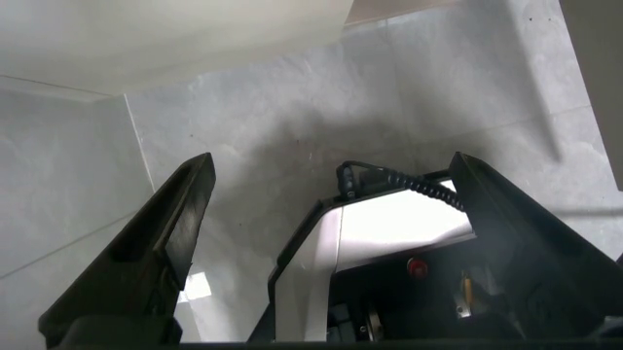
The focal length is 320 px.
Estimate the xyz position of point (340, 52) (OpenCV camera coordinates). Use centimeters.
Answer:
(6.8, -26.6, 66.7)

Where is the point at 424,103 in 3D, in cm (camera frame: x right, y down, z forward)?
(25.3, -16.4, 68.4)

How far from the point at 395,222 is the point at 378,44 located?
1.315ft

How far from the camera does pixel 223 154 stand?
2.295 ft

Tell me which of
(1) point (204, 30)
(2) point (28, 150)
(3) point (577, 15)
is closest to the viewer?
(1) point (204, 30)

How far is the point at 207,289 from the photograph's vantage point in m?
0.75

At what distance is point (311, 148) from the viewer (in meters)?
0.70

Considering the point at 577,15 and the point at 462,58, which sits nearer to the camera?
the point at 577,15

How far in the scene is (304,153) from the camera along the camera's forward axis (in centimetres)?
69.9

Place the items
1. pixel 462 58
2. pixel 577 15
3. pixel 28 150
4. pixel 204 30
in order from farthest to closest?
pixel 462 58 → pixel 577 15 → pixel 28 150 → pixel 204 30

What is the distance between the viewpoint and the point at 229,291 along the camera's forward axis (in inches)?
29.45

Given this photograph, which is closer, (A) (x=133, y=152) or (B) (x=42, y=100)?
(B) (x=42, y=100)

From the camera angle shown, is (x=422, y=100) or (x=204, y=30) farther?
(x=422, y=100)

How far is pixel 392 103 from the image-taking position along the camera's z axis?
26.93 inches

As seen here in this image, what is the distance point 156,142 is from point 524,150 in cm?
81.6

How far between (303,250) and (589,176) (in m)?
0.69

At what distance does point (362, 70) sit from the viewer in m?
0.67

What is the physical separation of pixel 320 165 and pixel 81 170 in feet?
1.44

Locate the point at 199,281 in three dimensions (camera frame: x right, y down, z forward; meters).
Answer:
(-0.257, 0.242, 0.746)

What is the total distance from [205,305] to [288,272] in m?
0.37

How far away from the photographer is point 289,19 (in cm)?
39.0

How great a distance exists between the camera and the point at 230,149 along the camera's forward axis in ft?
2.29

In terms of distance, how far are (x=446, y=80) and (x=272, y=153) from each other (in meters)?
0.41
